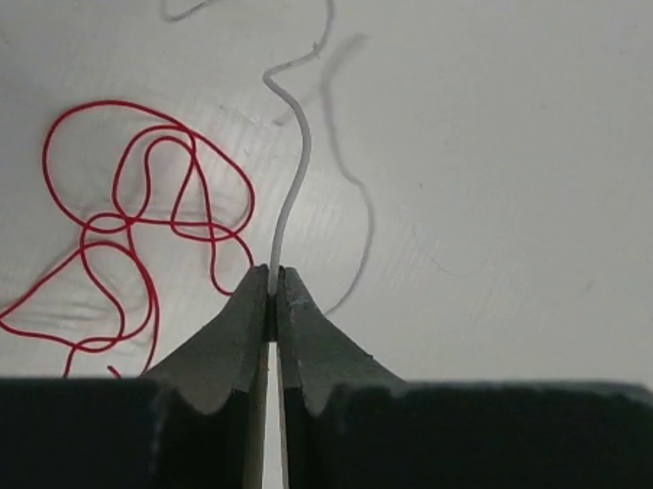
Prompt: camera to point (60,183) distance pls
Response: I'd estimate 22.4 cm.

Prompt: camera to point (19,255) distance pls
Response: I'd estimate 22.6 cm.

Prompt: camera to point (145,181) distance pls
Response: I'd estimate 23.7 cm.

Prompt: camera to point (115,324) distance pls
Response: I'd estimate 25.0 cm.

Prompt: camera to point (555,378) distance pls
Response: I'd estimate 37.0 cm.

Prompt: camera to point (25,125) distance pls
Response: I'd estimate 21.3 cm.

